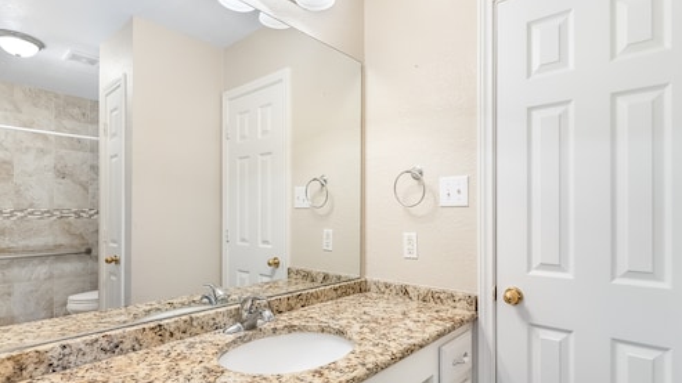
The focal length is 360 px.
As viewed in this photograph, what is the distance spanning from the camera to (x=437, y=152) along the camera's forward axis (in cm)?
156

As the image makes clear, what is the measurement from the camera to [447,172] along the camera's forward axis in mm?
1528

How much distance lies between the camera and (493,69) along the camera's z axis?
1.43 m

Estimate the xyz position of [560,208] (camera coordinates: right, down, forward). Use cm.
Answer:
(77, 6, 127)

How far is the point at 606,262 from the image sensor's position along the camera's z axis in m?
1.17

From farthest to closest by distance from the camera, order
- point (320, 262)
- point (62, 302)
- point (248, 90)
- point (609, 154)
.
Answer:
point (320, 262) > point (248, 90) > point (609, 154) > point (62, 302)

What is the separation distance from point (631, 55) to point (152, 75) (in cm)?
150

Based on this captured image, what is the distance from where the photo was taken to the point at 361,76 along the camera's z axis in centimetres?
185

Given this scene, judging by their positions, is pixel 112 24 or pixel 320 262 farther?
pixel 320 262

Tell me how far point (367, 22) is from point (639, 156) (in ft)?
4.27

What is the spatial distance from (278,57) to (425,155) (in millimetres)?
739

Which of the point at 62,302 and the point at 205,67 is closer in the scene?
the point at 62,302

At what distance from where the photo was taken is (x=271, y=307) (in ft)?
4.47

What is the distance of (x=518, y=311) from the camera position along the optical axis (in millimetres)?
1323

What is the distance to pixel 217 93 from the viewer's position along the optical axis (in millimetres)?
1310

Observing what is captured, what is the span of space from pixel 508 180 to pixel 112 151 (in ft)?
4.33

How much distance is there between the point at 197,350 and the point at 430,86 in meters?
1.34

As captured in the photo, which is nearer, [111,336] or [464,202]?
[111,336]

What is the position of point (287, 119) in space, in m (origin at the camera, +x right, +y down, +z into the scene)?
(-0.23, -0.30, 1.58)

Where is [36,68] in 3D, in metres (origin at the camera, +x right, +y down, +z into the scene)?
(-0.76, -0.30, 0.93)

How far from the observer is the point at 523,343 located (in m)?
1.30

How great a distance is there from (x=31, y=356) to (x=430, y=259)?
133 centimetres

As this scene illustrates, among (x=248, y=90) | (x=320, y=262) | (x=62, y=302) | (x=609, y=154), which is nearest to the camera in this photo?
(x=62, y=302)
